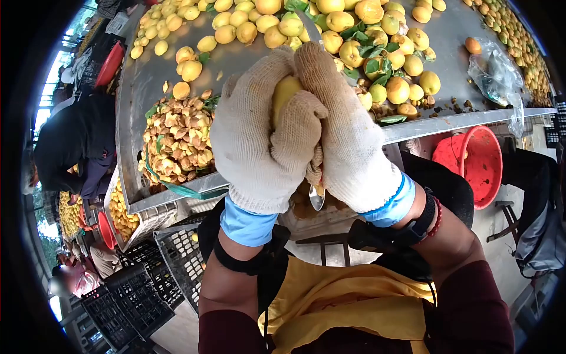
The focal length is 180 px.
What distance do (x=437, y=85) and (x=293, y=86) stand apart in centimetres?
31.4

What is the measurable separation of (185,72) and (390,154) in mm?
554

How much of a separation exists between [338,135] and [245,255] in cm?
15.9

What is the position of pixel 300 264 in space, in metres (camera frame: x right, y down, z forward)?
(0.002, 0.182, 0.367)

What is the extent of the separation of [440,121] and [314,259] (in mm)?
737

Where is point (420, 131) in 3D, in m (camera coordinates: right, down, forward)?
(0.190, -0.078, 0.231)

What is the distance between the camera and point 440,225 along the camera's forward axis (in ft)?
0.494

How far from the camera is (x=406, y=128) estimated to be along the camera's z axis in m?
0.234

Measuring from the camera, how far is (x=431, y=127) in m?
0.227

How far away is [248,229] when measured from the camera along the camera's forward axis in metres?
0.169

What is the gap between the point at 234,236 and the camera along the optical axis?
0.576ft

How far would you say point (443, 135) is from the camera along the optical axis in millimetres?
660

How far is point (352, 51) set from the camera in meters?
0.238

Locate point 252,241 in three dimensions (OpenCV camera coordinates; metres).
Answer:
(-0.048, 0.063, 0.177)

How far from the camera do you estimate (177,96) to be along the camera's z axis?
31.7 centimetres

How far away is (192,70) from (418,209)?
0.480 metres

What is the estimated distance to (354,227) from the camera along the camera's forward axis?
0.199 metres

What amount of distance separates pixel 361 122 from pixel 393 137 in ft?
0.526
